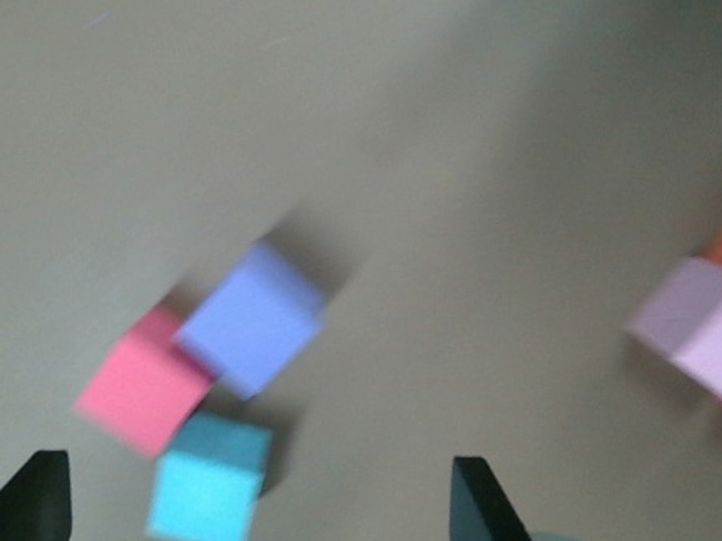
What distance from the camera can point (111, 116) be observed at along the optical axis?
40.3cm

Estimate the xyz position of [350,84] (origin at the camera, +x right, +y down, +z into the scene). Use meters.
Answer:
(-0.007, -0.117, 0.403)

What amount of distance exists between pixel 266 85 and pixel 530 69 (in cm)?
16.4

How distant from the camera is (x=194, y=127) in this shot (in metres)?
0.407

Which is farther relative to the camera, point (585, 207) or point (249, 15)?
point (585, 207)

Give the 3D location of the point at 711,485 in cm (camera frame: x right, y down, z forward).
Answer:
(24.0, 14.8, 47.3)

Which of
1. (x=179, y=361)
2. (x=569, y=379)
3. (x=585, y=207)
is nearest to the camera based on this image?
(x=179, y=361)

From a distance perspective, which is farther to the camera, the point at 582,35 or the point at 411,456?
the point at 411,456

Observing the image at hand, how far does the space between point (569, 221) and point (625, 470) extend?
0.597 ft

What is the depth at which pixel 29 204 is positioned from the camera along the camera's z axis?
415mm

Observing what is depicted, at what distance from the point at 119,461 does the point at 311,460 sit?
0.460 feet

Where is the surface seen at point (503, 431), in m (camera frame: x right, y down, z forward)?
(0.097, 0.111, 0.460)

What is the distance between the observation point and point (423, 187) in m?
0.419

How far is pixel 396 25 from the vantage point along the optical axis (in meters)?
0.395

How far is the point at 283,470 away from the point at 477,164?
0.824 ft

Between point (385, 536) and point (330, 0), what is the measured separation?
14.61 inches

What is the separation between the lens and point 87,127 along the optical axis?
1.326ft

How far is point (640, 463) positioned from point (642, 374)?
65 mm

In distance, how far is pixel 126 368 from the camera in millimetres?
382

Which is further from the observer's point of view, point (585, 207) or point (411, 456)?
point (411, 456)

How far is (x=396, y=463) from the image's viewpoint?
0.465 m

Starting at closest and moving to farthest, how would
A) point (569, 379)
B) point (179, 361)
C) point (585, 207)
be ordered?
1. point (179, 361)
2. point (585, 207)
3. point (569, 379)

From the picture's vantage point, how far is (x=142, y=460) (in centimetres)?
46.2
